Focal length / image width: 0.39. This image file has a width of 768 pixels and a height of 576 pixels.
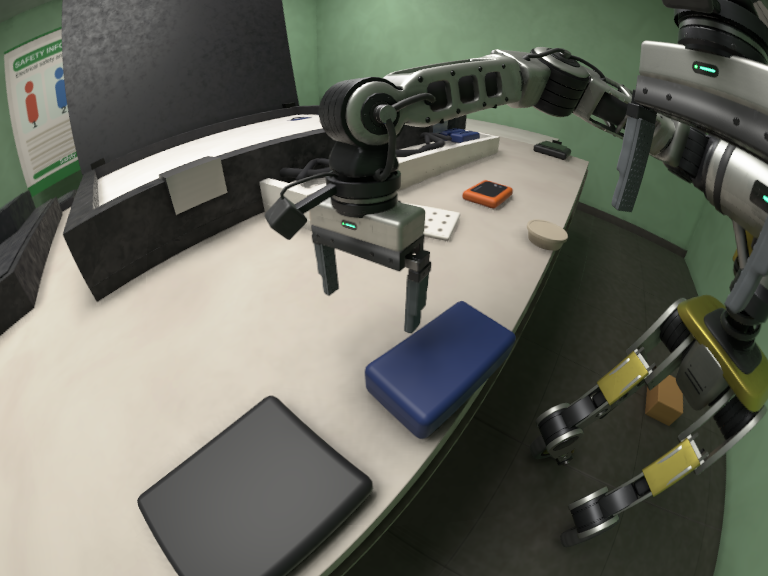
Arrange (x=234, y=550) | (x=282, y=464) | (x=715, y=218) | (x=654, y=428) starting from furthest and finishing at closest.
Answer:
(x=715, y=218) → (x=654, y=428) → (x=282, y=464) → (x=234, y=550)

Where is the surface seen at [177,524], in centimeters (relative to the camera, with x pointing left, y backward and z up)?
(19.7, -17.7, -22.5)

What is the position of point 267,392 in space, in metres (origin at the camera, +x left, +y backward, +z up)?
(0.146, -0.345, -0.131)

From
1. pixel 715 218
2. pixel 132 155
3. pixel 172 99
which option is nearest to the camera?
pixel 132 155

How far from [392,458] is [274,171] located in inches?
29.36

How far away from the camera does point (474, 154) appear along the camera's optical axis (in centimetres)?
121.5

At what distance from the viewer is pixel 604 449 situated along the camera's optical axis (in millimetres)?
894

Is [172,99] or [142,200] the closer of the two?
[142,200]

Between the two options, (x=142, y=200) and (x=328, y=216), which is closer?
(x=328, y=216)

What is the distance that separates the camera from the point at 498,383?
47.78 inches

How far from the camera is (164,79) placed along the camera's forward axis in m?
1.300

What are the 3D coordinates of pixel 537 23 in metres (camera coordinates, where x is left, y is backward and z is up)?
(-1.642, -2.053, 2.829)

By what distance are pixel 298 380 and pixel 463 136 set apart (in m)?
1.280

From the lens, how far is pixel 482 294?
0.499 metres

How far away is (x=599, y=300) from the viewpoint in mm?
1644

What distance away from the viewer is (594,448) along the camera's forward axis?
0.908 metres

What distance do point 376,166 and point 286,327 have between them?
0.292 metres

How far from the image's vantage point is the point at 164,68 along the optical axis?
1264 mm

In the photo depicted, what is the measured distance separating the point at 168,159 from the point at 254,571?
1621 mm

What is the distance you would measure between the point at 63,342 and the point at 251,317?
0.465 meters

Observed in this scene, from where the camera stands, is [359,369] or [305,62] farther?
[305,62]

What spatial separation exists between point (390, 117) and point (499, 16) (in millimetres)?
3781

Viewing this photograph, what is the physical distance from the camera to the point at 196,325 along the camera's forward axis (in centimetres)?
43.2
